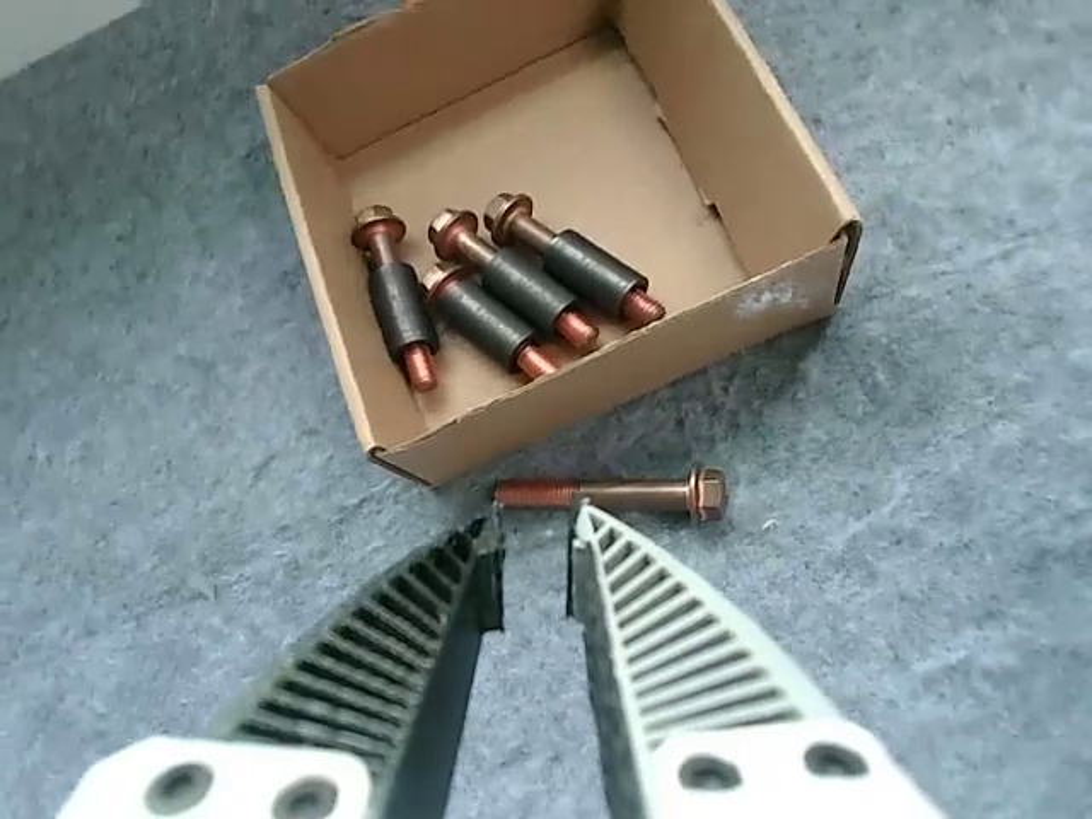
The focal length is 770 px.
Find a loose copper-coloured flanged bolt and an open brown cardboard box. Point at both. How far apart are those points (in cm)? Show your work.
Loose copper-coloured flanged bolt: pixel (606, 495), depth ≈ 24.7 cm
Open brown cardboard box: pixel (683, 350), depth ≈ 23.8 cm
Difference across the image ≈ 5.1 cm
Depth difference = 24.7 - 23.8 = 0.9 cm
Total distance = √(difference across the image² + depth difference²) = √(5.1² + 0.9²) = 5.2 cm
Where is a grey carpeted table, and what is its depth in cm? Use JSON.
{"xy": [956, 512], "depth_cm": 22.7}
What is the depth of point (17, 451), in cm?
32.1
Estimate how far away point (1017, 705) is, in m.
0.21
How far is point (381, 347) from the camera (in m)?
0.27
